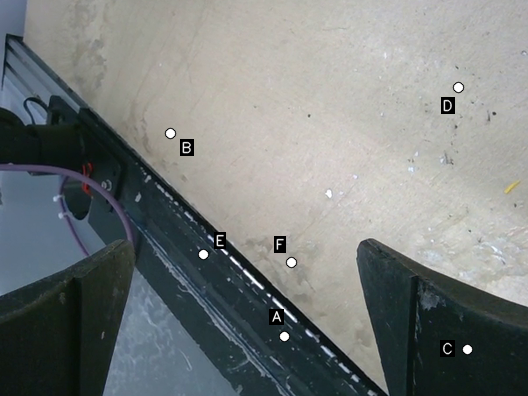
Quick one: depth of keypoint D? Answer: 0.223 meters
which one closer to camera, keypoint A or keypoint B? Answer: keypoint A
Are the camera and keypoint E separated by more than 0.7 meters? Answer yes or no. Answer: no
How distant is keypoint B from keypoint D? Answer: 0.266 meters
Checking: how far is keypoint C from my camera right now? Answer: 0.076 meters
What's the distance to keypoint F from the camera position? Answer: 0.310 meters
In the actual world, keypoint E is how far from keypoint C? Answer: 0.311 meters
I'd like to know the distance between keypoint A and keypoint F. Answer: 0.064 meters
